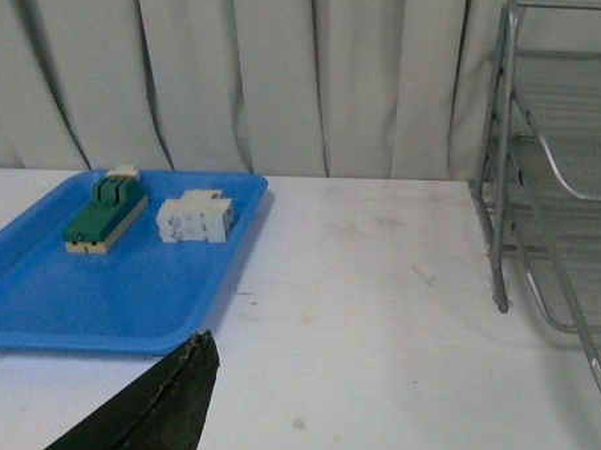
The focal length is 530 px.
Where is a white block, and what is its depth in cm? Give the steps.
Pixel: (197, 217)
Endpoints: (157, 216), (234, 216)
Apparent span = 234 − 157 = 77 px
Actual span ≈ 8.2 cm
Depth = focal length × actual span / apparent span = 530 × 8.2 / 77 = 56.4 cm
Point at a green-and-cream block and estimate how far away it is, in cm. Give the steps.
Pixel: (104, 209)
Endpoints: (72, 253), (137, 176)
Apparent span = √((137 − 72)² + (253 − 176)²) = 101 px
Actual span ≈ 11.2 cm
Depth = focal length × actual span / apparent span = 530 × 11.2 / 101 = 58.8 cm
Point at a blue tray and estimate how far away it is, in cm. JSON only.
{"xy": [32, 300], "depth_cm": 51.9}
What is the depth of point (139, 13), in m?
0.629
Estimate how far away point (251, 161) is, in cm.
73.5
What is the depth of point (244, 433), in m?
0.390
